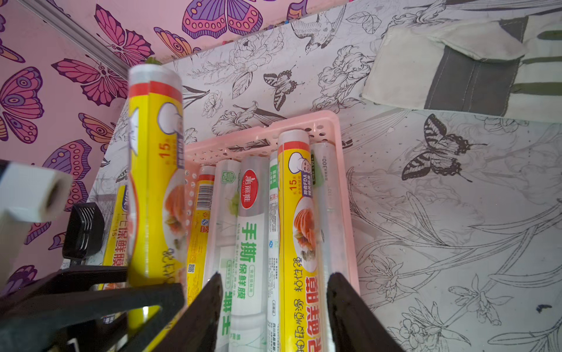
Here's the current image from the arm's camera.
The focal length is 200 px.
What 3D move, in the hand's own frame, puts the fingertips on the basket near (334,128), in cm?
right by 6.3 cm, up by 3.2 cm, forward by 15.3 cm
